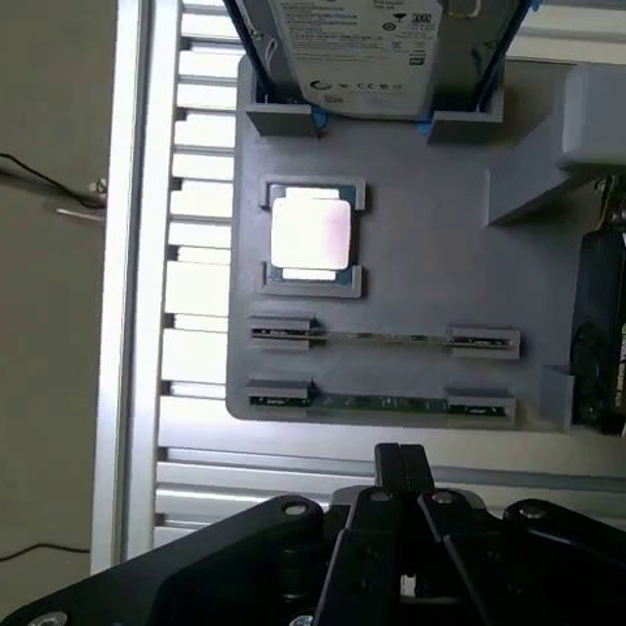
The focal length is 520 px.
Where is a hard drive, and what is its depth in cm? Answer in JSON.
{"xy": [382, 59], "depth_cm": 21.4}
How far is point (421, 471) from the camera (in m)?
0.131
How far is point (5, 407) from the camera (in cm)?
116.2
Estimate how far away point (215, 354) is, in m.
0.301
